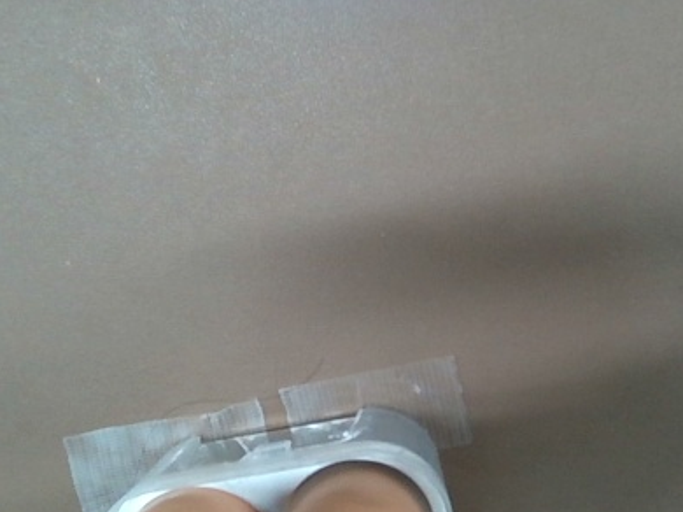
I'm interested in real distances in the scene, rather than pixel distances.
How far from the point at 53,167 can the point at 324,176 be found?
0.082 meters

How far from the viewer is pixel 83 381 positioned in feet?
0.732

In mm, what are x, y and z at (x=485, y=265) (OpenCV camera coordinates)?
(44, 3, 206)

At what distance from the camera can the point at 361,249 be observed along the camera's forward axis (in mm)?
209

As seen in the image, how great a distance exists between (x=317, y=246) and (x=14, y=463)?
0.126m

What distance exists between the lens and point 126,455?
0.739 ft

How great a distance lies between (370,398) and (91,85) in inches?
4.98

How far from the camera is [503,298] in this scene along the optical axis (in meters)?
0.206

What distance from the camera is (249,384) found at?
0.218 m

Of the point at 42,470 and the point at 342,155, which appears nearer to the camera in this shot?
the point at 342,155

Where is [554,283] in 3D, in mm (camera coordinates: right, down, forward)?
(66, 8, 204)

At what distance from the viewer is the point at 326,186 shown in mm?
207

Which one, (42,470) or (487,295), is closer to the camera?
(487,295)

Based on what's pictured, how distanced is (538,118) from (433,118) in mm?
31

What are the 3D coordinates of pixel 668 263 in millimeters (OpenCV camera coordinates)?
(100, 2, 200)

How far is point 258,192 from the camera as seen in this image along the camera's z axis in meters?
0.209

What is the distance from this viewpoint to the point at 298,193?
208mm

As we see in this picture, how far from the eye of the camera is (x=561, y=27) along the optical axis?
19.4 centimetres

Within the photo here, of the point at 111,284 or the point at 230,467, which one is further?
the point at 111,284

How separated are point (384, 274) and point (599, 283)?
0.218 ft

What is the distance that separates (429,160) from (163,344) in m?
0.101
